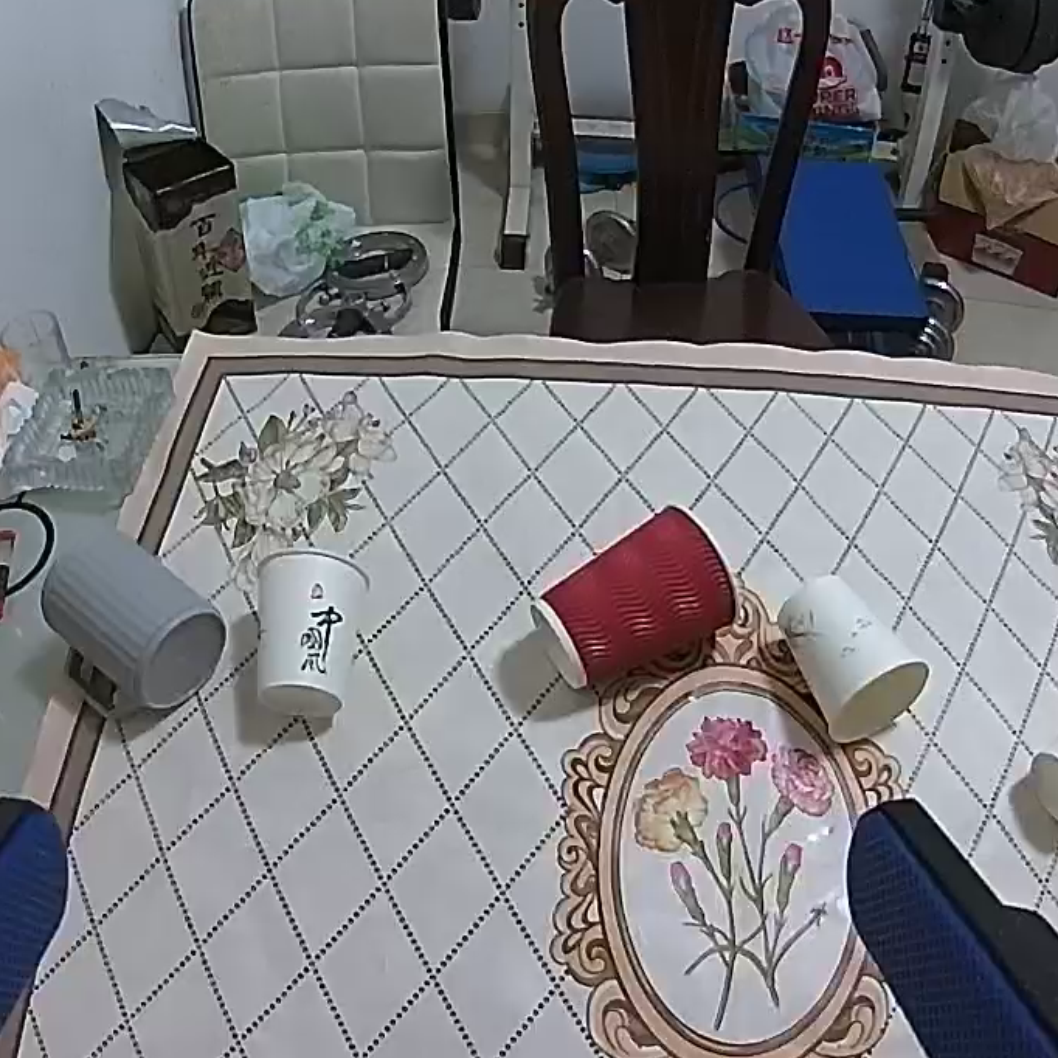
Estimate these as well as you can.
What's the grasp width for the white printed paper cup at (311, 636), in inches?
~2.4 inches
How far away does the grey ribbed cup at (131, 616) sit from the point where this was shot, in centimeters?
~56.5 centimeters
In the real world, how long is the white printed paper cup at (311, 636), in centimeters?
~10.6 centimeters
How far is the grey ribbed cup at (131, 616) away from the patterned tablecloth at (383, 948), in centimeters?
~25.1 centimeters
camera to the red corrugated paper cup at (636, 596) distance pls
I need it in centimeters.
~56.4 centimeters
